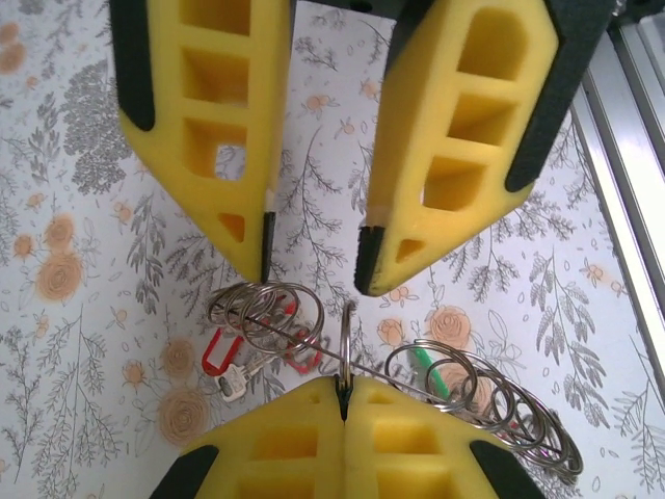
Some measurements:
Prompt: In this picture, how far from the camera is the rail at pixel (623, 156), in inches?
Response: 10.9 in

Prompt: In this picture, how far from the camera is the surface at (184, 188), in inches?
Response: 2.9 in

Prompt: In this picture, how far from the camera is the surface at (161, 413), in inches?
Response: 11.6 in

